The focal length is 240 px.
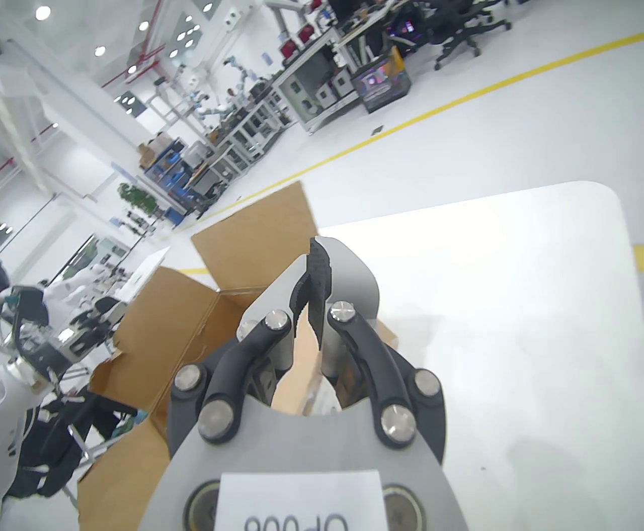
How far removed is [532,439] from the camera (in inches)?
8.07

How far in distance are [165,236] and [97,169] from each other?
113.79 inches

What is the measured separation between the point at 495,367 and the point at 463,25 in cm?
317.9

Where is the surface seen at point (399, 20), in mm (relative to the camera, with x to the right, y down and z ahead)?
(1206, -3164, 2876)

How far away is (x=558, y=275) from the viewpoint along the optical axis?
264mm

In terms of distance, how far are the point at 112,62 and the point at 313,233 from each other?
8577 mm

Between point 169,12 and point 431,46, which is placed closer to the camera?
point 431,46

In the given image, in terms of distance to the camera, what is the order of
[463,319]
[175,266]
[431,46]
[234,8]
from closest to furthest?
[463,319], [431,46], [175,266], [234,8]

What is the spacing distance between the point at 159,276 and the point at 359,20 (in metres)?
3.512

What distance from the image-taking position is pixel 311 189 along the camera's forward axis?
8.031 ft

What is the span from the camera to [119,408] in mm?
1642

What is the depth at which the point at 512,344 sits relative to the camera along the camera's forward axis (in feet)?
0.849

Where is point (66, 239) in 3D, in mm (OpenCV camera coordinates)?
(-6421, -583, 6140)

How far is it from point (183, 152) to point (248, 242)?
6.461 m

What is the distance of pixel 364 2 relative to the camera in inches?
100.93

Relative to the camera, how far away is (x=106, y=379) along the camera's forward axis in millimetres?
364

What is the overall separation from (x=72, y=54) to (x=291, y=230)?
821.5cm

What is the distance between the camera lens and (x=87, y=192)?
6.399 meters

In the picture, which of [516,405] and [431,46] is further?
[431,46]

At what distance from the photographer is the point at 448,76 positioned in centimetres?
203.3

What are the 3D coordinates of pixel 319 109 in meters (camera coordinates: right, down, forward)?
(0.159, -2.190, 3.399)

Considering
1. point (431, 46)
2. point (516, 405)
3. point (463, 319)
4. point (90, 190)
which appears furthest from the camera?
point (90, 190)
